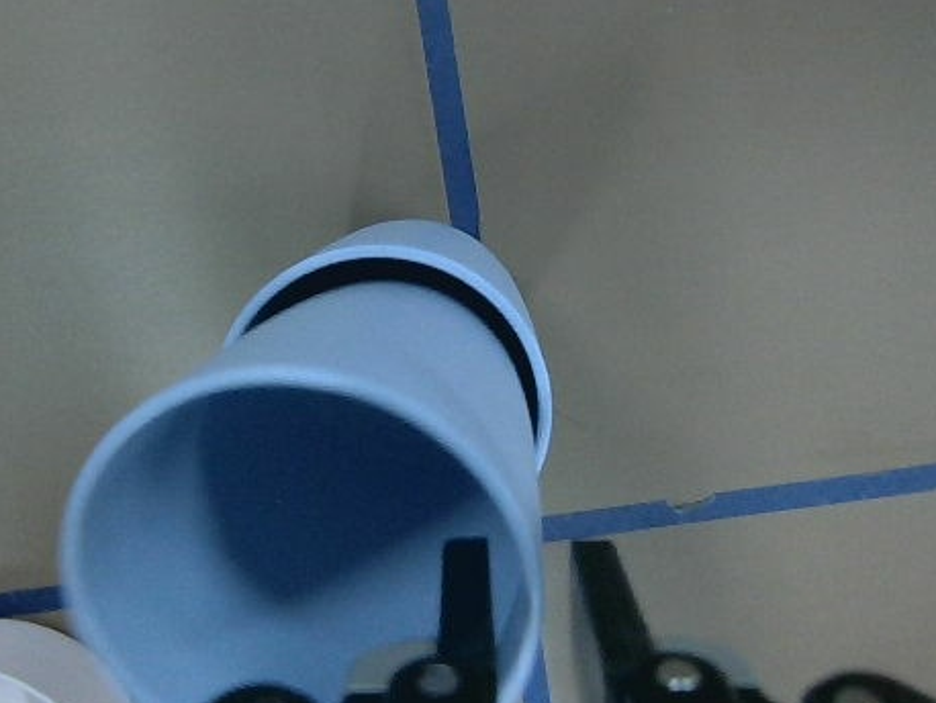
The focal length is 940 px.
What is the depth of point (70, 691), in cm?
31.1
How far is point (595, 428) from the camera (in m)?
0.325
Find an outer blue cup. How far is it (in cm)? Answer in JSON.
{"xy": [260, 522], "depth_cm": 18.8}
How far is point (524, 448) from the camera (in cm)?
17.3
